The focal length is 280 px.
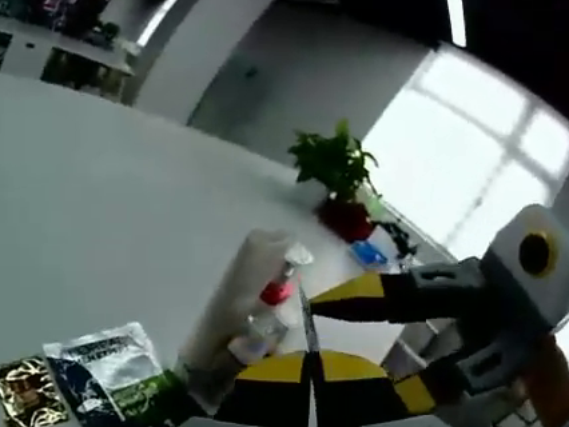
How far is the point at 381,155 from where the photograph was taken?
2.378 metres

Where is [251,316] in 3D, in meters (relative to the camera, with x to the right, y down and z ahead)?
(-0.026, 0.079, 0.206)

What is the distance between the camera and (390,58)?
7.706 ft

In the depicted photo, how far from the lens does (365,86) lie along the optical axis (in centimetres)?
245.9

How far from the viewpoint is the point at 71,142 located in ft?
1.541

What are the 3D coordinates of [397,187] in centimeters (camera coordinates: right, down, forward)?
(96.6, -23.3, 229.7)

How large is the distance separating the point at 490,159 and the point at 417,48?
1289mm

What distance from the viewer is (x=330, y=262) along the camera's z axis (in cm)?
76.8

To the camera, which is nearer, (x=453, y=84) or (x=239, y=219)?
(x=239, y=219)

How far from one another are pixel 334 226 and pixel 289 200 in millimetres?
217

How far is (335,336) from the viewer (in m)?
0.456

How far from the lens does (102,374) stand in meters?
0.180

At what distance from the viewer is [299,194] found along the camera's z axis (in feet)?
4.255

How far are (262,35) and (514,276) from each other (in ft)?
12.303

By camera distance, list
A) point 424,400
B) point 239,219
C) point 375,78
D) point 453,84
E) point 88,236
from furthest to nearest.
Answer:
point 375,78 > point 453,84 > point 239,219 > point 88,236 > point 424,400

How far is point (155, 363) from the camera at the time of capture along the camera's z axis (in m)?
0.228

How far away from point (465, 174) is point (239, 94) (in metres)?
2.562

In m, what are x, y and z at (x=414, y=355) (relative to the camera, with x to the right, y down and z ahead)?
(0.490, 0.536, 0.894)

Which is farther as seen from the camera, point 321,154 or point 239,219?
point 321,154

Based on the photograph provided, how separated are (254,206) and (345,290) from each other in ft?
2.161

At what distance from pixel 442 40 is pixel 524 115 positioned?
1.068 metres

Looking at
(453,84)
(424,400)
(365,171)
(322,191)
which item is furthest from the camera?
(453,84)

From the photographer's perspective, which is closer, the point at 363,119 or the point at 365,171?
the point at 365,171
